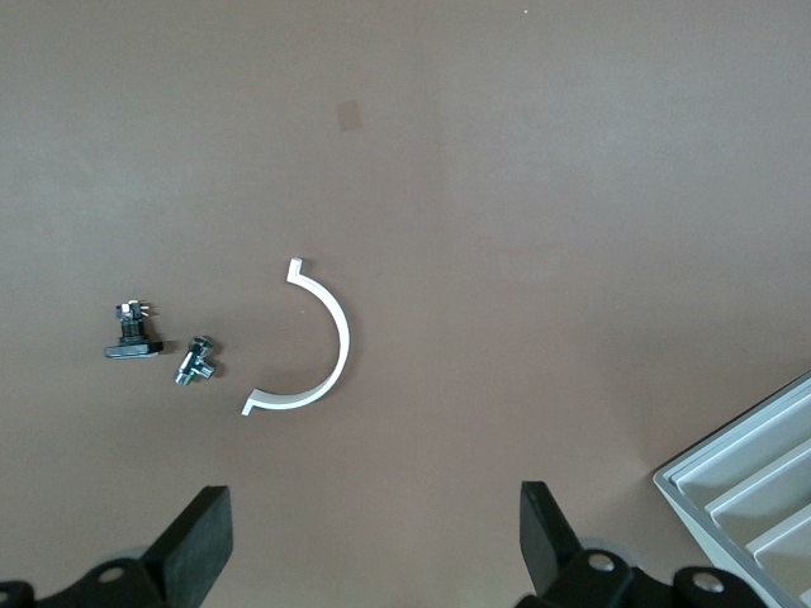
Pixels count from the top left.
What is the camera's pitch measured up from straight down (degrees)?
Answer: 10 deg
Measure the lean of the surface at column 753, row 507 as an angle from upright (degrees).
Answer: 32 deg
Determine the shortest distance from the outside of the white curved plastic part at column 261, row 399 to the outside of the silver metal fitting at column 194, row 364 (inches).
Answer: 1.9 inches
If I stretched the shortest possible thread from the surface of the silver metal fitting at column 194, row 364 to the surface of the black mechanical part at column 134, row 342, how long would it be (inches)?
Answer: 1.0 inches
